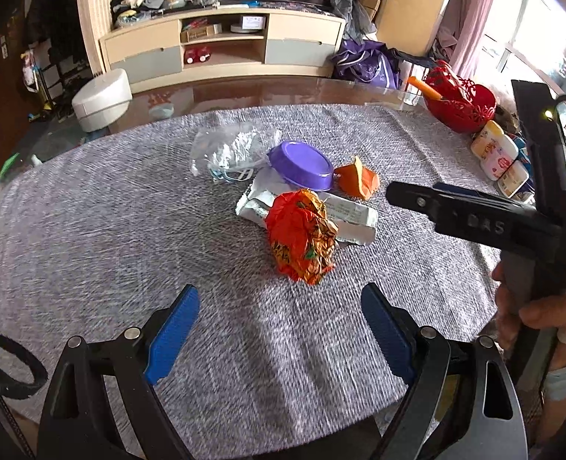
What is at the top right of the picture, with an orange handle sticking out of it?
A red basket
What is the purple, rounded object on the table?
A purple plastic lid or ring
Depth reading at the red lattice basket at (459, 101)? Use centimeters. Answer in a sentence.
It's 32.9 cm away.
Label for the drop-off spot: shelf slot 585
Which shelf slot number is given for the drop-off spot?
The drop-off spot is shelf slot 585.
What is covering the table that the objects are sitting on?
A grey patterned cloth
